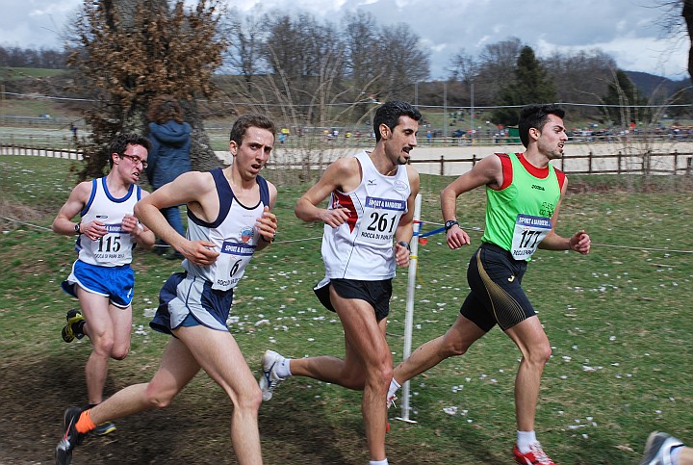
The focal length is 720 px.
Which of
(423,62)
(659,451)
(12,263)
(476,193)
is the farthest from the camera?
(423,62)

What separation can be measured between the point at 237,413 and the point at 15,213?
416 inches

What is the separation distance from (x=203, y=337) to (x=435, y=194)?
39.1ft

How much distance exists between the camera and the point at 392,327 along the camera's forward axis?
7355 mm

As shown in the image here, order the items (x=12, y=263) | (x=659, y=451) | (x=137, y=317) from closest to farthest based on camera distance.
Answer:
(x=659, y=451), (x=137, y=317), (x=12, y=263)

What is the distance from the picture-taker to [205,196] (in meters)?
3.97

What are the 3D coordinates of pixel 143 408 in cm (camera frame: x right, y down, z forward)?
(-119, 104, 425)

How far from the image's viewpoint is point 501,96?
4747cm

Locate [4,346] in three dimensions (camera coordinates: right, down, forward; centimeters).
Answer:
(-325, 108, 687)

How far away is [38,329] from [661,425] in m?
5.81

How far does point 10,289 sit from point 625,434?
7.41 m

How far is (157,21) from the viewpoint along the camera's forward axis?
35.7ft

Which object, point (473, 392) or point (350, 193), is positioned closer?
point (350, 193)

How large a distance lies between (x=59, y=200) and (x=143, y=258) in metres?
5.35

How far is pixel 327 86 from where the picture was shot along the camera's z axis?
47.7ft

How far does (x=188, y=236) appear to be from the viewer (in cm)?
413

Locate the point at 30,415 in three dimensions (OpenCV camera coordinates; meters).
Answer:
(-2.36, 1.36, 5.39)

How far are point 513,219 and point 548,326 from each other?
308 cm

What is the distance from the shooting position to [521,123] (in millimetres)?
4859

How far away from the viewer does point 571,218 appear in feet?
44.4

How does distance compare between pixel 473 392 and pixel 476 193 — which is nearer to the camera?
pixel 473 392

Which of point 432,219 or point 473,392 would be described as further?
point 432,219

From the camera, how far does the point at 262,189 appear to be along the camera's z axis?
420 centimetres
